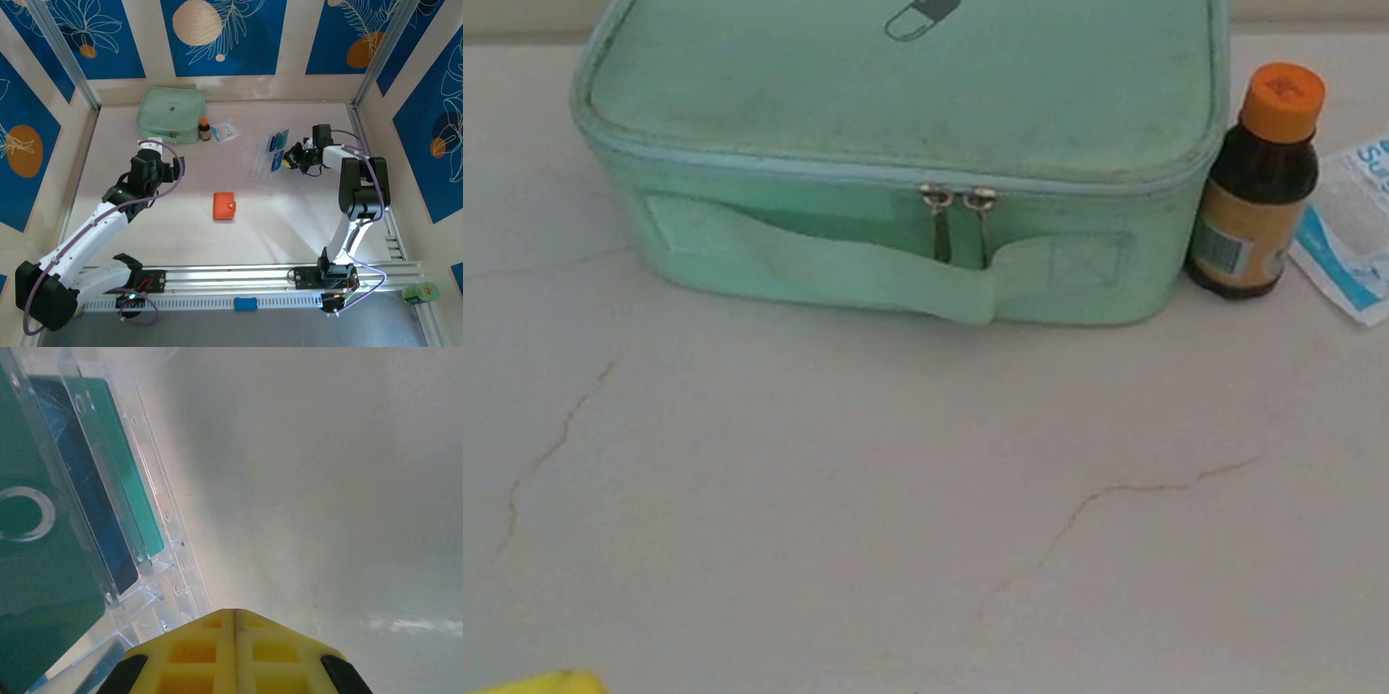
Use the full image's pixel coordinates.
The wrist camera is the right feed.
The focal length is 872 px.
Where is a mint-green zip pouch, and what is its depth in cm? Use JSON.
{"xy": [906, 93], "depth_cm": 33.2}
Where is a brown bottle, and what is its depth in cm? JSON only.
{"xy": [1256, 211], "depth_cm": 34.6}
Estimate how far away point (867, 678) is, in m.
0.296
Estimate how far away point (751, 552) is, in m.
0.321
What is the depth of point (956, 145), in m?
0.315
